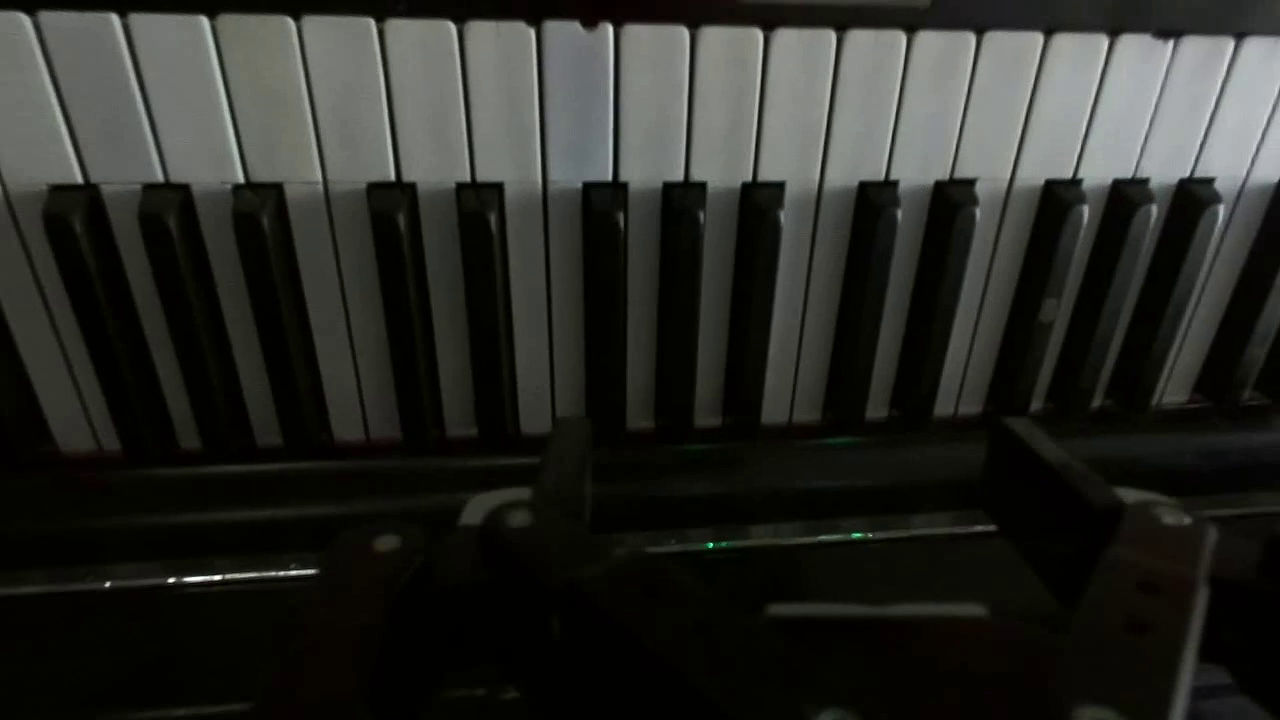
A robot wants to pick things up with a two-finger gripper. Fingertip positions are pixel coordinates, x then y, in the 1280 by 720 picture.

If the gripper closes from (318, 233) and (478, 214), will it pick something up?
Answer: No

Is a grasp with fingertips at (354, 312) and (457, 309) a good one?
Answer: Yes

